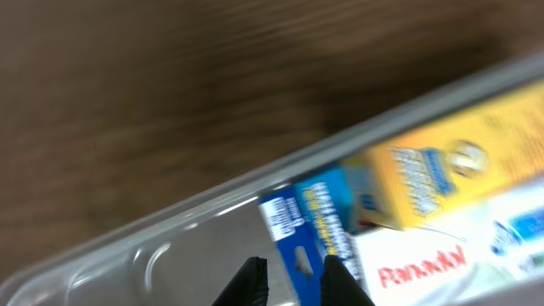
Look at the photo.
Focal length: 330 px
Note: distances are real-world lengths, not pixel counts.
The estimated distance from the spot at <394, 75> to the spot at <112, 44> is 204 mm.
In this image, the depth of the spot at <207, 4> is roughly 239 mm.
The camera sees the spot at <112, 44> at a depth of 233 mm.
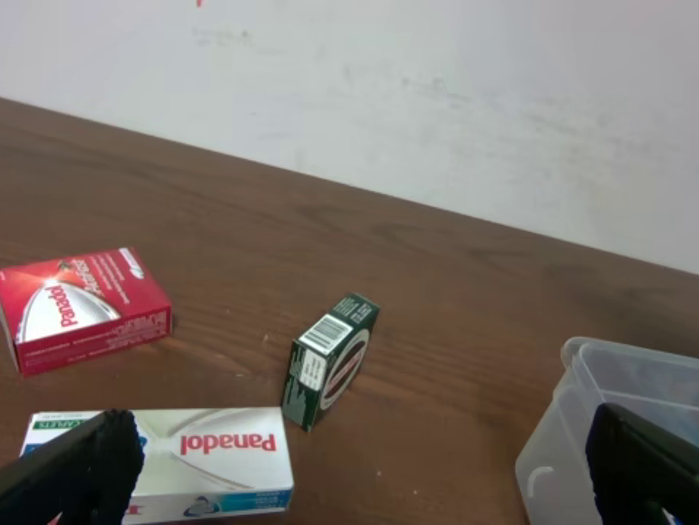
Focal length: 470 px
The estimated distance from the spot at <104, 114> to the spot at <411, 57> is 380 mm.
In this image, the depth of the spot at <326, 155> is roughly 593 mm.
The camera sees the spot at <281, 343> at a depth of 346 mm.
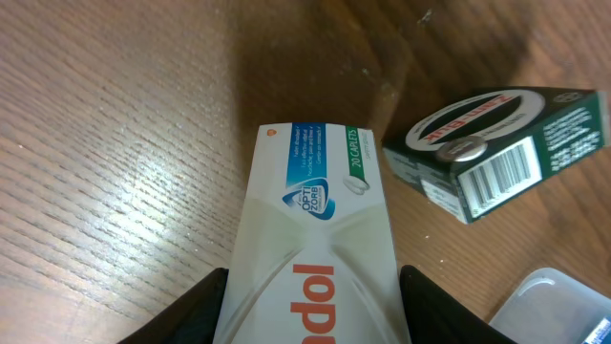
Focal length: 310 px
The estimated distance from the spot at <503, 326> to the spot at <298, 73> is 223 mm.
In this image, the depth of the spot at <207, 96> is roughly 141 mm.
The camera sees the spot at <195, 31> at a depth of 132 mm.
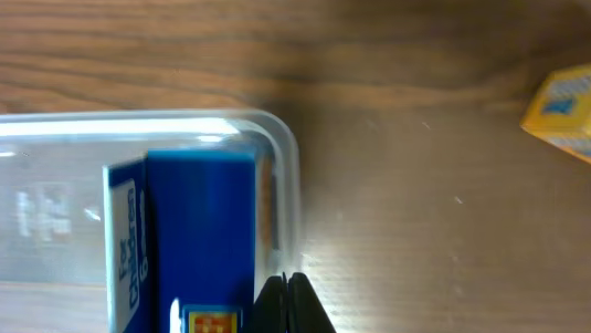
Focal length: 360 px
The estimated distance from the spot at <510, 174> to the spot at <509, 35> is 93 mm.
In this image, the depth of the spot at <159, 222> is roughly 119 mm.
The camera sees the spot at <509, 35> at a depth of 242 mm.
